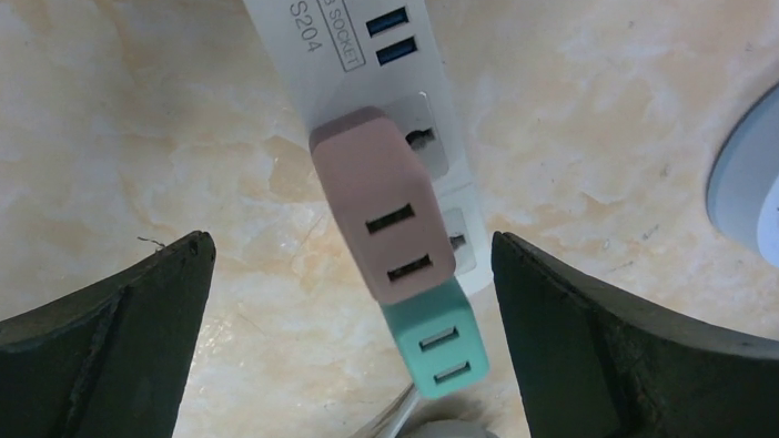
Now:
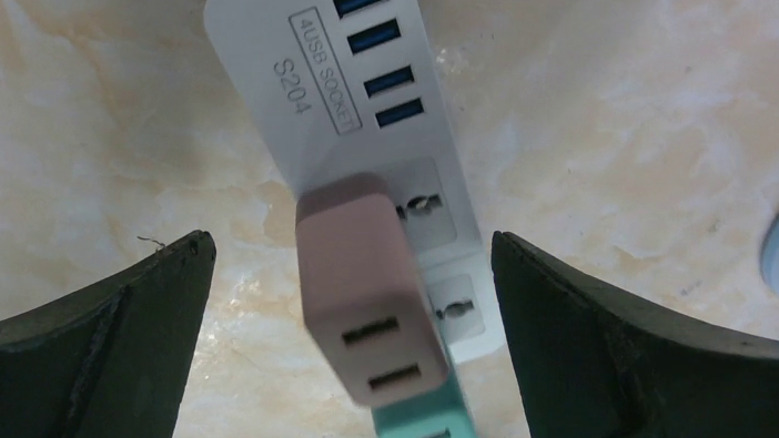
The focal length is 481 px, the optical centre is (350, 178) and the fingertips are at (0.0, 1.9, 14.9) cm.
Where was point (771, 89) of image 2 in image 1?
[698, 41]
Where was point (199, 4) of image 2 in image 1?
out of view
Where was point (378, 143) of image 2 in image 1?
[379, 79]
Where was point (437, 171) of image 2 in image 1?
[430, 106]
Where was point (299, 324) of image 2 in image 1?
[302, 282]
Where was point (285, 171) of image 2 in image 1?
[298, 108]
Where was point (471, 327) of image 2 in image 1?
[463, 262]
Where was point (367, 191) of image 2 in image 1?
[374, 116]
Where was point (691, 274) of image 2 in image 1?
[650, 218]
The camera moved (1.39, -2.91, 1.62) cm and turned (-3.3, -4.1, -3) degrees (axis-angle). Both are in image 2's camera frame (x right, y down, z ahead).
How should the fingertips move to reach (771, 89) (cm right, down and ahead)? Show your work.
Match in image 1: (698, 41)
Lens distortion: small
With the camera's turn undone = (698, 41) rotated by (3.3, 4.1, 3) degrees = (769, 22)
Disparity in y = 22 - 89 = -67 px
Pixels from centre = 22 - 178 = -156 px
Depth = (focal length × move down - pixels from centre × move ahead) / disparity = (481 × (-2.91) - (-156) × 1.62) / (-67) = (-1399.71 - (-252.72)) / (-67) = -1146.99 / (-67) = 17.1 cm
Right of the camera ≈ 15.2 cm
Down from the camera ≈ -3.2 cm
From the fingertips = (right, down, depth) - fingertips = (15.2, -3.2, 17.1) - (0.0, 1.9, 14.9) = (15.2, -5.1, 2.2) cm
Between the fingers? no
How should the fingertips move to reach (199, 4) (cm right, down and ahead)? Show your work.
Match in image 1: out of view, so can't triangulate
Depth by eye ≈ 13.7 cm
Right of the camera = (x - centre x) × depth / focal length = (199 - 350) × 13.7 / 481 = -4.3 cm
Down from the camera = (y - centre y) × depth / focal length = (4 - 178) × 13.7 / 481 = -5.0 cm
From the fingertips = (right, down, depth) - fingertips = (-4.3, -5.0, 13.7) - (0.0, 1.9, 14.9) = (-4.3, -6.9, -1.2) cm
Between the fingers? no
